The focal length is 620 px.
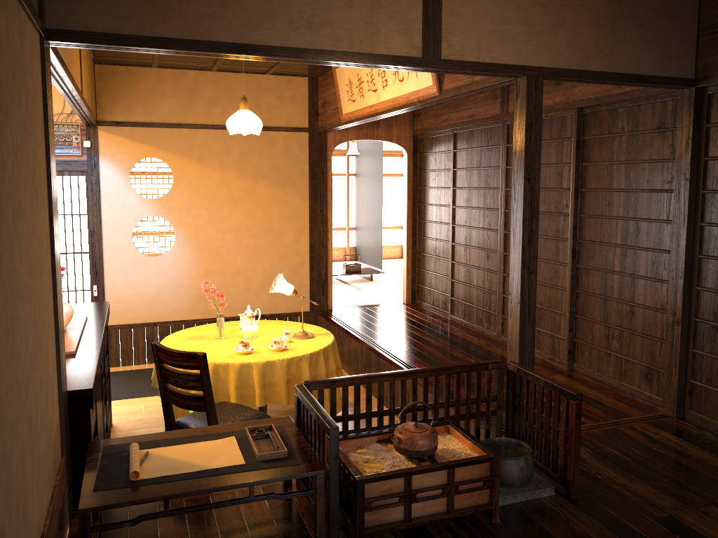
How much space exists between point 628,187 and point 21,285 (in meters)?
3.75

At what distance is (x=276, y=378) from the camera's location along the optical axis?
4.20 metres

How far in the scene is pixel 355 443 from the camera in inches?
110

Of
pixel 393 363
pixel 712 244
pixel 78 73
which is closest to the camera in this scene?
pixel 712 244

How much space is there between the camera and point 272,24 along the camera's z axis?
277 centimetres

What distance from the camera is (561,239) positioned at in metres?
4.82

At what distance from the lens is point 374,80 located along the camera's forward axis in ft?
16.7

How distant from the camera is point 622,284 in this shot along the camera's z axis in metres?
4.31

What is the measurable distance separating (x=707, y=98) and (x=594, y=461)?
2.17 metres

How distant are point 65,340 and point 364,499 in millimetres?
2071

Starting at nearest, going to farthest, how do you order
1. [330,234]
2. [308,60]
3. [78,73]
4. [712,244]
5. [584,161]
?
[308,60] < [712,244] < [78,73] < [584,161] < [330,234]

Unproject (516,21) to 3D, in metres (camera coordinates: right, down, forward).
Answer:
(0.81, -1.18, 3.19)

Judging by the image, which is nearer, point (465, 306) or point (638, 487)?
point (638, 487)

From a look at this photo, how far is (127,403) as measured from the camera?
5.34m

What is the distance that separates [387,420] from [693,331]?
233 cm

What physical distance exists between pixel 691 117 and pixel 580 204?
1.16 meters

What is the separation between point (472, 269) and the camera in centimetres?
615

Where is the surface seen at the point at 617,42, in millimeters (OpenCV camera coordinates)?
(1419, -1147, 3414)

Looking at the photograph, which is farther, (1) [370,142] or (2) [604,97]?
(1) [370,142]

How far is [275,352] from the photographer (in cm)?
438

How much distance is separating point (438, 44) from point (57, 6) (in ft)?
5.55

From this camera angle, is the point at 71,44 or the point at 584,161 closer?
the point at 71,44

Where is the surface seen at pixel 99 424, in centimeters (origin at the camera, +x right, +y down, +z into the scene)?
(-144, 96, 346)
